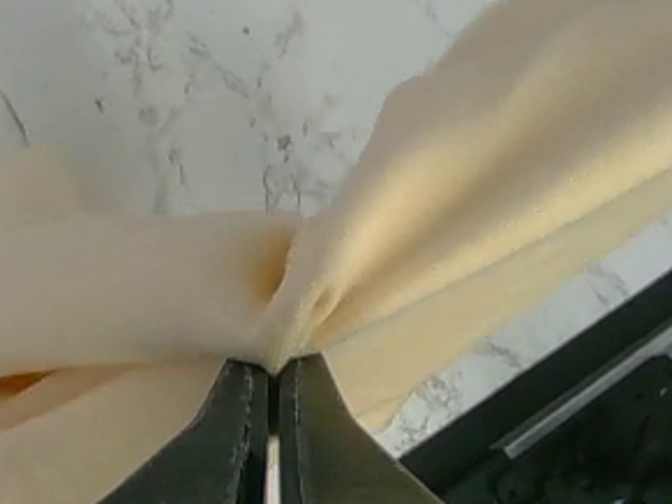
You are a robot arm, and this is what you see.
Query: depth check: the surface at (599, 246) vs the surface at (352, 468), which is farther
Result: The surface at (599, 246).
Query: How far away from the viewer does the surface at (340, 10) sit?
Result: Around 0.664 m.
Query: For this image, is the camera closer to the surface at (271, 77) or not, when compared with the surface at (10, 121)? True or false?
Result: False.
